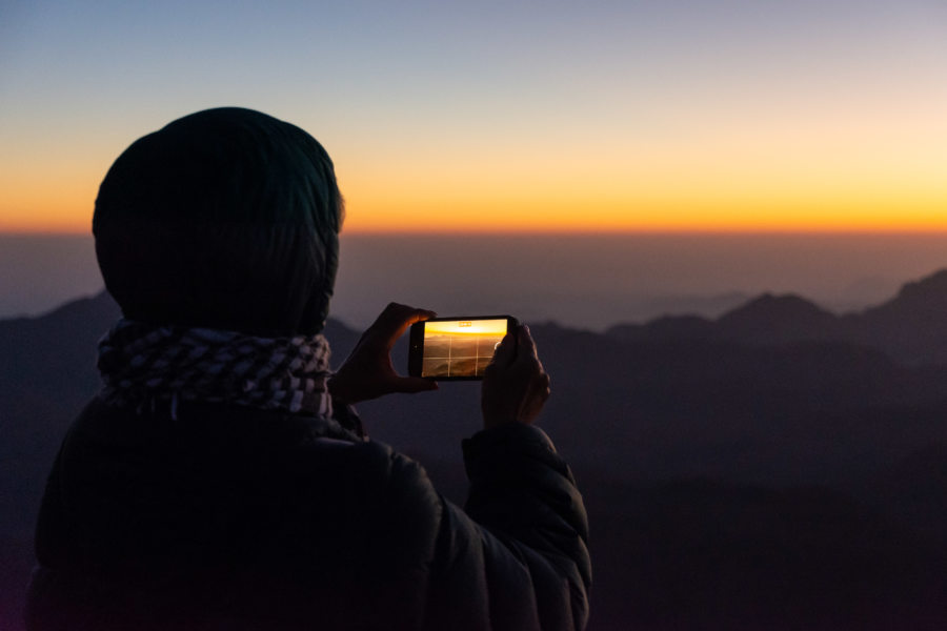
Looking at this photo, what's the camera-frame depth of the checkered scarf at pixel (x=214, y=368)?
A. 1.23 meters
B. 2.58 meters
A.
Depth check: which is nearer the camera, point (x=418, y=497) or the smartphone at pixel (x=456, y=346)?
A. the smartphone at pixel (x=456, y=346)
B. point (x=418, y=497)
B.
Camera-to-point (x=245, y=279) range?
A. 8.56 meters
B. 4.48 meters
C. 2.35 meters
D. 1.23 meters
D.
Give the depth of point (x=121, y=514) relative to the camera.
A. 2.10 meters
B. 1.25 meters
B.
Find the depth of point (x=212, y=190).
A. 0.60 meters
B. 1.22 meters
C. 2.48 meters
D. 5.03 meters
B.
